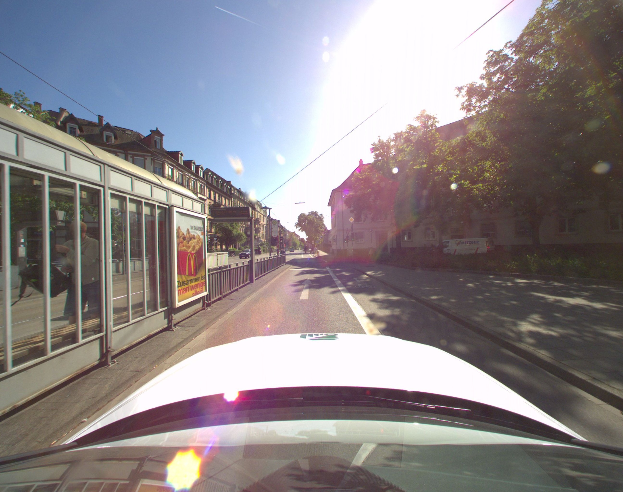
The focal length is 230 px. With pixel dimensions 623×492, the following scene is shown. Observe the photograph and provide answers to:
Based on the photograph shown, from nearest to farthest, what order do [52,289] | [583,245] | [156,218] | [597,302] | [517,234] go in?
[52,289]
[156,218]
[597,302]
[583,245]
[517,234]

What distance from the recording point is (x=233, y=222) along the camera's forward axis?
1002 centimetres

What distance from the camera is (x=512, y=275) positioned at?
8.74m

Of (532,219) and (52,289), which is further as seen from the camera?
(532,219)

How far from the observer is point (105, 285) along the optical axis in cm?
296

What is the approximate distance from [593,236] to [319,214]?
63.0 m

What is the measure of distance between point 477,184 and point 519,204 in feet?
36.3

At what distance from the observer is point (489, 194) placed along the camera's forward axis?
11.9 meters

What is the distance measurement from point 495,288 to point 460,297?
4.97ft

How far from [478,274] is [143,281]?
10996mm

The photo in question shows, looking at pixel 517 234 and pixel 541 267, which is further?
pixel 517 234

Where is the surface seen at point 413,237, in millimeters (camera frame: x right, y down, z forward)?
(13350, -988, 31788)

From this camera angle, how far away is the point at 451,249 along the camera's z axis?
62.1 feet

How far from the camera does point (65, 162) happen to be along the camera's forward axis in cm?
250

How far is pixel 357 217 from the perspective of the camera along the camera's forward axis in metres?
29.1

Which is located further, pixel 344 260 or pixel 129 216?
pixel 344 260

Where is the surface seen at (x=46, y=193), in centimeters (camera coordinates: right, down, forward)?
(-273, -52, 237)

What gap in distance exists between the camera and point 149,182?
380 centimetres

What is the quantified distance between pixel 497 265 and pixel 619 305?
517 centimetres

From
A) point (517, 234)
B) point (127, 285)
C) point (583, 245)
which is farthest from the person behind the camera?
point (517, 234)

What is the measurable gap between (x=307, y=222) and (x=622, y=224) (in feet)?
179

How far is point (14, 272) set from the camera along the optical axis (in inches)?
81.5

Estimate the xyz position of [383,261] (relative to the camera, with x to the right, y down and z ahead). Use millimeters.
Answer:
(5633, 1352, 19434)
